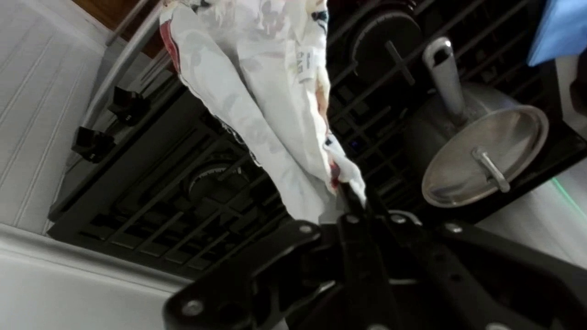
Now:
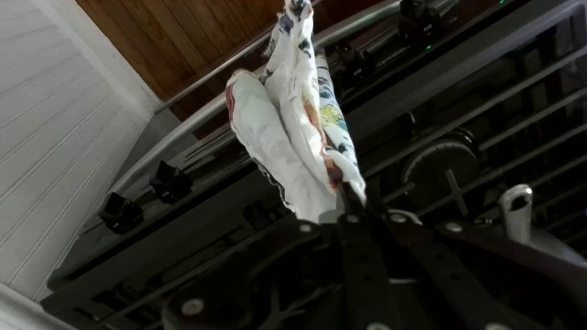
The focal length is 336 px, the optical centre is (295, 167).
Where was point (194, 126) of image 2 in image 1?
[140, 43]
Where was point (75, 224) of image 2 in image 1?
[60, 167]
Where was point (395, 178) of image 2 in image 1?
[340, 61]
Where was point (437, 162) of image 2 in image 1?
[380, 36]
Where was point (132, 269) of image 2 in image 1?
[117, 189]
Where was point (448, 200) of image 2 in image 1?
[393, 72]
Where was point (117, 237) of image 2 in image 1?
[95, 165]
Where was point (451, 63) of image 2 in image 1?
out of view
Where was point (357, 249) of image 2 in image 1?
on the gripper
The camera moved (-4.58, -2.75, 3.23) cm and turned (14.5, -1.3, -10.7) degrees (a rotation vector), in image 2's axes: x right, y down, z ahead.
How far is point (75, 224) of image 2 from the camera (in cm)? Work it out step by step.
Same point in image 1: (60, 167)
Lens distortion: small
With the camera's turn undone = (60, 167) rotated by (-14.5, 1.3, 10.7) degrees = (64, 209)
Shift in y = 209 - 224 = -15 px
Pixels from centre = 209 - 167 = 42 px
Depth = (focal length * move down - pixels from centre * move ahead) / shift = (336 * (-2.75) - 42 * 3.23) / (-15) = (-924 - 135.66) / (-15) = -1059.66 / (-15) = 70.6 cm
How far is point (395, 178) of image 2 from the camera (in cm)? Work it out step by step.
Same point in image 1: (340, 61)
Lens distortion: small
With the camera's turn undone = (340, 61) rotated by (-14.5, 1.3, 10.7) degrees = (356, 159)
Shift in x = 356 - 395 = -39 px
Pixels from centre = 356 - 295 = 61 px
Depth = (focal length * move right - pixels from centre * move ahead) / shift = (336 * (-4.58) - 61 * 3.23) / (-39) = (-1538.88 - 197.03) / (-39) = -1735.91 / (-39) = 44.5 cm
